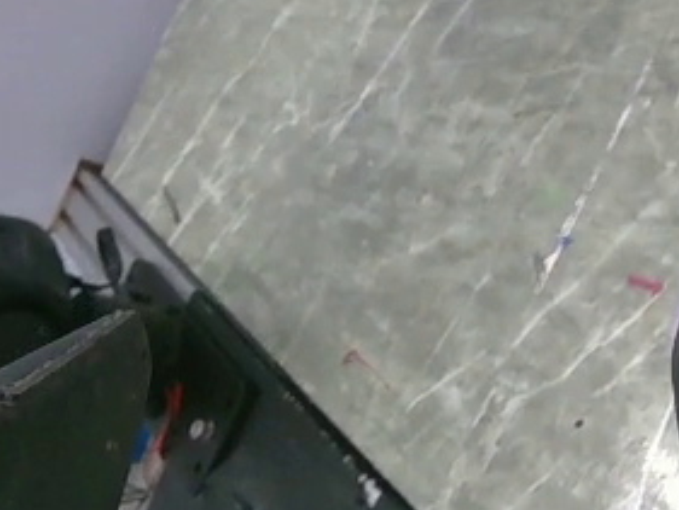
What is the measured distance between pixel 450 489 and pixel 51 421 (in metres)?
0.292

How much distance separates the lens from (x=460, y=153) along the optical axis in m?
0.445

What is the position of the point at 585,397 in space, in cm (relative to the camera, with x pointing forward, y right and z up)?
(34.7, 9.2, -5.3)

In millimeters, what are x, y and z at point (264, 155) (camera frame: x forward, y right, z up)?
(594, -45, 62)

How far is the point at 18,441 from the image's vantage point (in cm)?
11.0

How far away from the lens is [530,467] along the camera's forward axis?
0.360 meters

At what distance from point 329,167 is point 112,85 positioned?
0.348m

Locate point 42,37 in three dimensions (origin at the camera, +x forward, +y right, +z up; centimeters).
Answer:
(77.6, -23.5, 17.4)

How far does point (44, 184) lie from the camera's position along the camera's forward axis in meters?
0.820

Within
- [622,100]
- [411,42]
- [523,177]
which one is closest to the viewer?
[622,100]

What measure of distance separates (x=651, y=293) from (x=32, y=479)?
0.267m

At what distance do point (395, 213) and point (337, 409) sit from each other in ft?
0.327

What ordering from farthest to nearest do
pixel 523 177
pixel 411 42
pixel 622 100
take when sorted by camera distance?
pixel 411 42 > pixel 523 177 > pixel 622 100

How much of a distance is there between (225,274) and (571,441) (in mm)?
295

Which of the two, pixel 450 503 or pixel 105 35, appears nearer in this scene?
pixel 450 503

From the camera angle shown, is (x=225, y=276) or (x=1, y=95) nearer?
(x=225, y=276)

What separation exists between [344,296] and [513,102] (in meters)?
0.133

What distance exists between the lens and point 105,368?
0.447ft

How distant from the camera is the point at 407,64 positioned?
0.501m

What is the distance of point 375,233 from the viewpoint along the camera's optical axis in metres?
0.481

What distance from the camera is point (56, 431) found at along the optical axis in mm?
121

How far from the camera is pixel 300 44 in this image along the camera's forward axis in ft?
1.969
